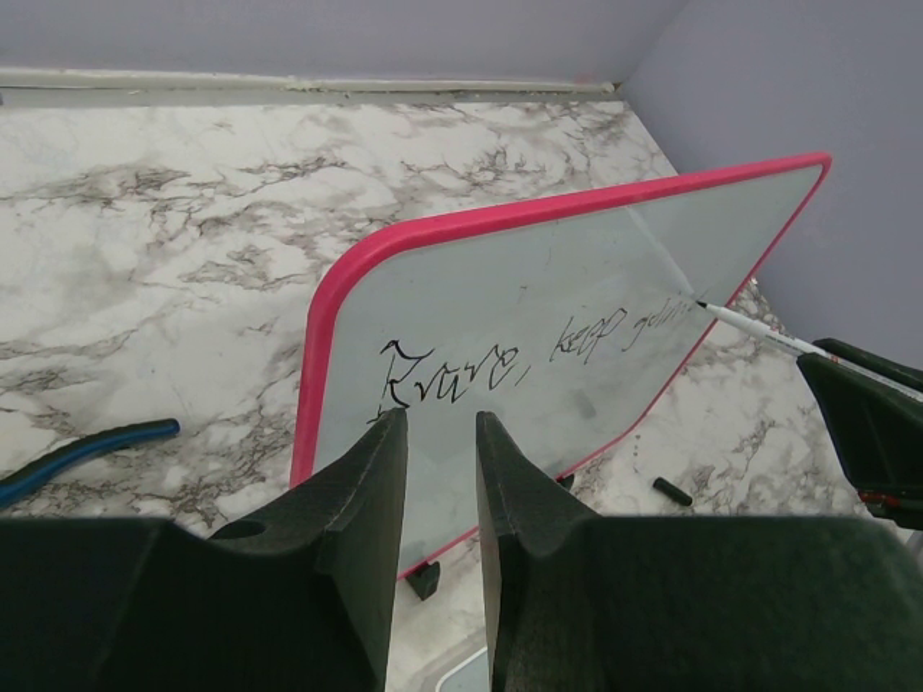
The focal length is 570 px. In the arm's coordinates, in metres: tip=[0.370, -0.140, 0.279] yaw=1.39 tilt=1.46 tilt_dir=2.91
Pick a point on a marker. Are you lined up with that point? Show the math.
Marker: at (757, 330)
Where the gripper would land, going straight down: (271, 588)
Gap right in the picture ≈ 0.227 m
Gap up in the picture ≈ 0.129 m
Picture right, in the arm's axes = (cos(yaw), sin(yaw)) = (cos(1.39), sin(1.39)) = (0.180, 0.984)
Picture up, in the arm's axes = (-sin(yaw), cos(yaw)) = (-0.984, 0.180)
Move = gap right × picture right + gap up × picture up = 0.227 × (0.180, 0.984) + 0.129 × (-0.984, 0.180) = (-0.086, 0.247) m
Target = tip + move = (0.370, -0.140) + (-0.086, 0.247) = (0.284, 0.107) m
Length of the move = √((-0.086)² + 0.247²) = 0.262 m
Lined up (within 0.02 m)? 0.262 ≥ 0.02, so no
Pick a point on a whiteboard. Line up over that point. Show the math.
Whiteboard: at (540, 313)
Where the gripper would land, going straight down: (271, 588)
Gap right in the picture ≈ 0.052 m
Gap up in the picture ≈ 0.068 m
Picture right, in the arm's axes = (cos(yaw), sin(yaw)) = (cos(1.39), sin(1.39)) = (0.180, 0.984)
Picture up, in the arm's axes = (-sin(yaw), cos(yaw)) = (-0.984, 0.180)
Move = gap right × picture right + gap up × picture up = 0.052 × (0.180, 0.984) + 0.068 × (-0.984, 0.180) = (-0.058, 0.063) m
Target = tip + move = (0.370, -0.140) + (-0.058, 0.063) = (0.312, -0.077) m
Length of the move = √((-0.058)² + 0.063²) = 0.086 m
Lined up already (within 0.02 m)? 0.086 ≥ 0.02, so no
